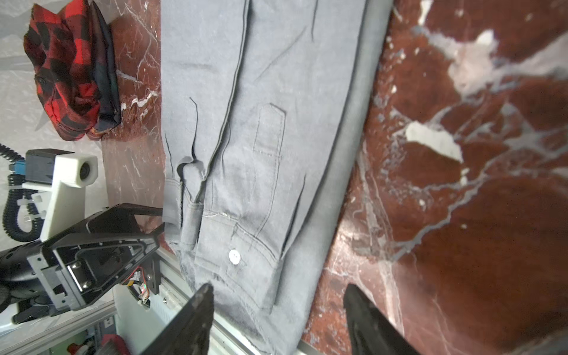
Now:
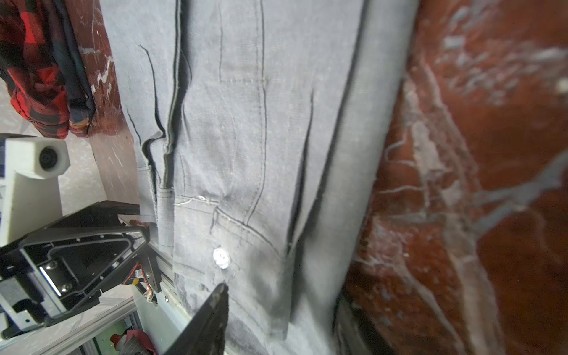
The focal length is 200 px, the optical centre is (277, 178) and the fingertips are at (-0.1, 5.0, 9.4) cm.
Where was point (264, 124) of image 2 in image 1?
[275, 179]
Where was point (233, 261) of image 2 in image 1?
[242, 259]
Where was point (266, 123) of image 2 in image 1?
[277, 179]
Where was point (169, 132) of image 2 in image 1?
[208, 167]
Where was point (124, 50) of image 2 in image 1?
[172, 93]
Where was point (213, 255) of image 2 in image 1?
[228, 254]
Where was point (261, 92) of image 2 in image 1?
[277, 162]
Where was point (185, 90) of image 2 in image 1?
[225, 144]
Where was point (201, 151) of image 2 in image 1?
[231, 185]
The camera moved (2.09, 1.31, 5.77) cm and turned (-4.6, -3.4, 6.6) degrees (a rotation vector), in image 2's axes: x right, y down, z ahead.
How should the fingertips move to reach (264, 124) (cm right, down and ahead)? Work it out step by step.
In image 1: (275, 179)
Lens distortion: small, but non-square pixels can throw off triangulation
Depth by eye: about 8.7 cm
Right of the camera = (x - centre x) * depth / focal length = (264 - 277) * 8.7 / 200 = -0.6 cm
Down from the camera = (y - centre y) * depth / focal length = (124 - 178) * 8.7 / 200 = -2.3 cm
Offset = (right, down, depth) - fingertips = (-0.6, -2.3, 8.7) - (-0.1, 5.0, 9.4) = (-0.5, -7.3, -0.7) cm
Between the fingers? no
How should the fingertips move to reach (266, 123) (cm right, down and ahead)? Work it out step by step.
In image 1: (277, 179)
Lens distortion: small, but non-square pixels can throw off triangulation
Depth by eye: about 8.6 cm
Right of the camera: about -0.4 cm
Down from the camera: about -2.2 cm
Offset = (right, down, depth) - fingertips = (-0.4, -2.2, 8.6) - (-0.1, 5.0, 9.4) = (-0.3, -7.2, -0.8) cm
Between the fingers? no
